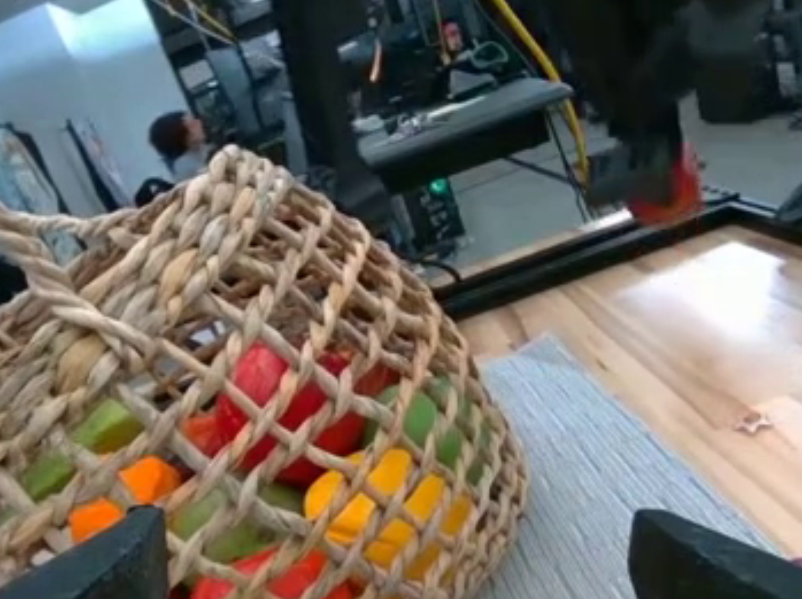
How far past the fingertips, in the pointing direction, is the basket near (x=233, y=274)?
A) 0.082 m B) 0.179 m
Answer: B
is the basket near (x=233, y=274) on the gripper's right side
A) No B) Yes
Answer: A
